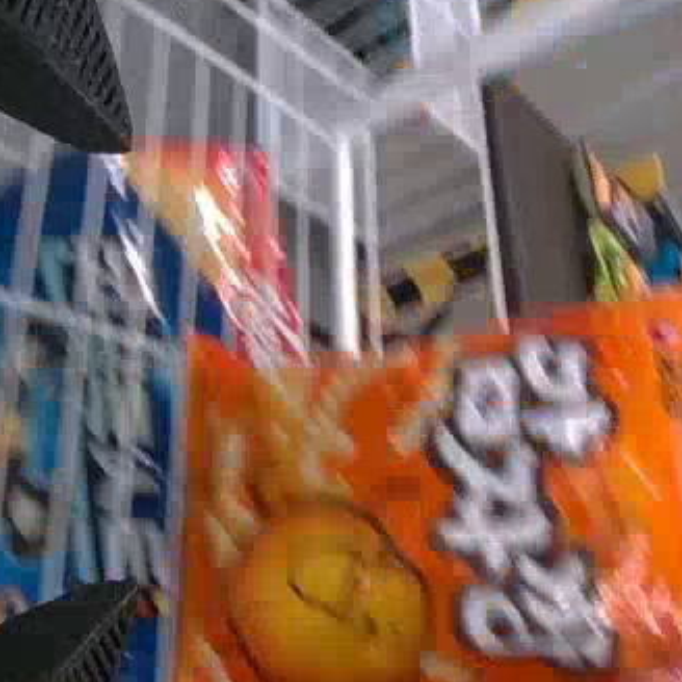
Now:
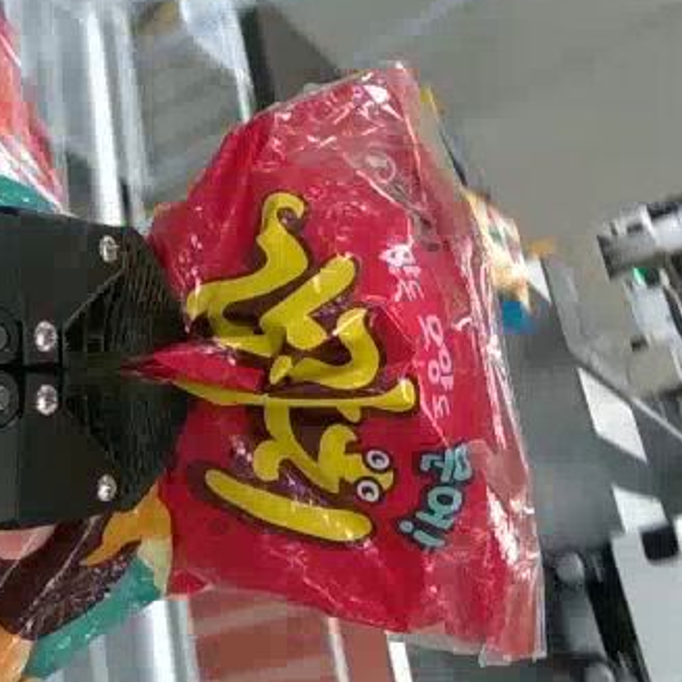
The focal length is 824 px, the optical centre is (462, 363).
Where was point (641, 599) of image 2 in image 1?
out of view
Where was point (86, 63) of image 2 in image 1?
[336, 193]
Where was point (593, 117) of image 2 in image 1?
out of view
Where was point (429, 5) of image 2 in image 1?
[661, 68]
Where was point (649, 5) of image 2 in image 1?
out of view
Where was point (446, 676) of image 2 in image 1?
out of view
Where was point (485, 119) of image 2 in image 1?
out of view
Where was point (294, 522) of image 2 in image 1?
out of view
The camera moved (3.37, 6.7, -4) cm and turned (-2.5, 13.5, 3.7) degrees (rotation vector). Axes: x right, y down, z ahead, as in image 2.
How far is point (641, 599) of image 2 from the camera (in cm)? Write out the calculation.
Match in image 1: out of view, so can't triangulate
Depth ~ 370.2 cm
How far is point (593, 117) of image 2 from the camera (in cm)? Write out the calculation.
Match in image 1: out of view, so can't triangulate
Depth ~ 175.1 cm
